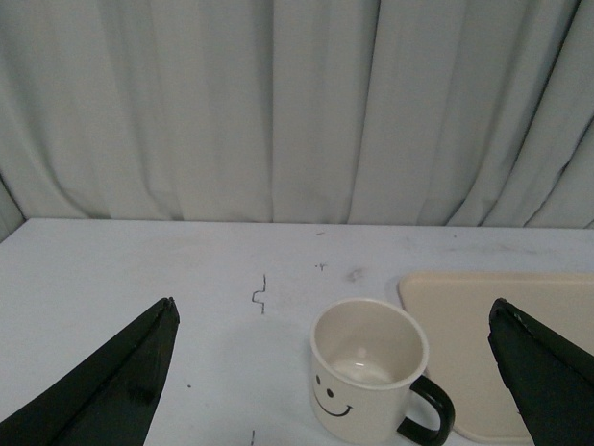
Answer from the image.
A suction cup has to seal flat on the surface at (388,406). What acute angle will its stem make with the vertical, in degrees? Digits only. 86
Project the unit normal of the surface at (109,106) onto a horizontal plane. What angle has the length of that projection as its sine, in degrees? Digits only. 83
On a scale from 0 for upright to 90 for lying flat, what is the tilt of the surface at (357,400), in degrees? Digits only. 3
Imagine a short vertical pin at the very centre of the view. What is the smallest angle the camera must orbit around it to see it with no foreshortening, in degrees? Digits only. 31
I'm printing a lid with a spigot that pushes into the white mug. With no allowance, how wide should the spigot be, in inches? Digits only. 3
